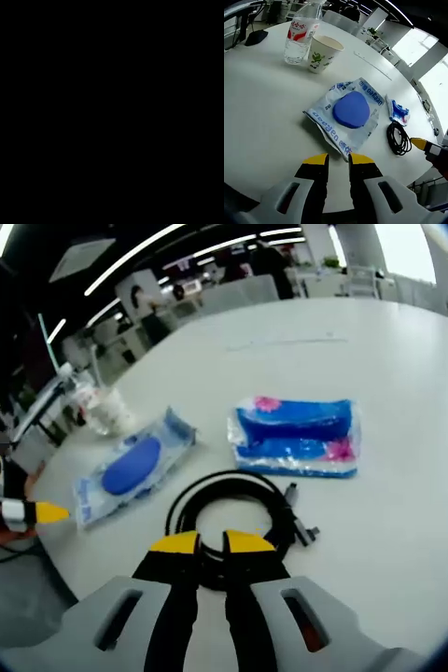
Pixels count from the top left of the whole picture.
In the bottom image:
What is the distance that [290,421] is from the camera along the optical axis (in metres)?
0.20

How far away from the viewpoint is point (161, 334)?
9.501 ft

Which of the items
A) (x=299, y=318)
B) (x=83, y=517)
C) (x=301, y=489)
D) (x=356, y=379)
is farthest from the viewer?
(x=299, y=318)

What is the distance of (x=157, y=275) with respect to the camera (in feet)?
8.69

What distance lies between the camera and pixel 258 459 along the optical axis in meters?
0.20

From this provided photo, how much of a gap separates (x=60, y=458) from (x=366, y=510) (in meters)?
0.62

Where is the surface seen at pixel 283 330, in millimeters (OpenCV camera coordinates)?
(162, -302, 436)

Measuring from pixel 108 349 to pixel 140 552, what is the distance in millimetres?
4602

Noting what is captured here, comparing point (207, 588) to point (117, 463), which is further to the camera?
point (117, 463)

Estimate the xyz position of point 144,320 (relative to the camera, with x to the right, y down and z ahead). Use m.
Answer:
(-1.273, -2.150, 2.625)

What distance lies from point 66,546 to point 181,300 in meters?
3.16

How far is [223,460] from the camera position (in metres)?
0.22

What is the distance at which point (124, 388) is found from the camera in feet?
1.74

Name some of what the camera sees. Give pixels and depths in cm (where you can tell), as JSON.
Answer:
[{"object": "tissue pack", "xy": [296, 437], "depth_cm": 19.8}, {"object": "wipes pack", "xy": [132, 468], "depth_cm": 24.9}, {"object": "cable", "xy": [233, 504]}]

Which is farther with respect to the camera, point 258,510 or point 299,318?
point 299,318

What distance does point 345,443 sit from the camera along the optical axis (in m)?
0.17

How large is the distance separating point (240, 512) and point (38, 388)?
811mm

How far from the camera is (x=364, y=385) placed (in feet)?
0.73
